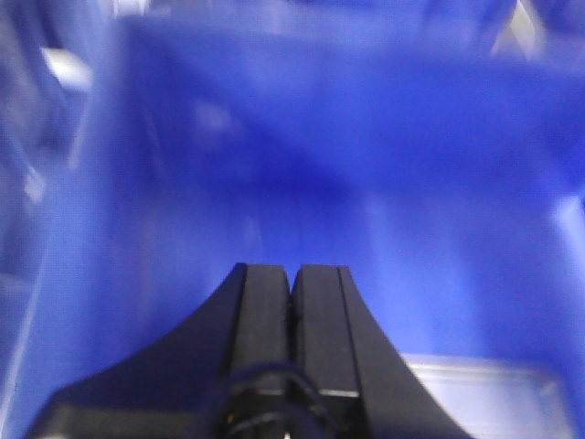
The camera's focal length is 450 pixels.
Q1. closer one? the spot at 243,30 / the silver tray near 494,398
A1. spot at 243,30

Q2. The blue box near 275,165 is less than 20 centimetres from camera, true? Return a boolean.
A2. false

Q3. Please tell me the depth of the spot at 546,295 as seen from the camera. Give it in centimetres. Number only.
A3. 39.7

Q4. Which one's further back, the spot at 543,96 or the spot at 331,220?
A4. spot at 331,220

Q5. Can you tell how far the spot at 440,263 is from the camera? Give it in centimetres. Number only.
A5. 40.4

Q6. What depth would a depth sensor at the camera report for the spot at 142,371? Give it in centimetres. Number only.
A6. 6.8

Q7. Work out how far the spot at 304,58 is from the camera's viewpoint. Give it in centimetres. Number only.
A7. 30.0

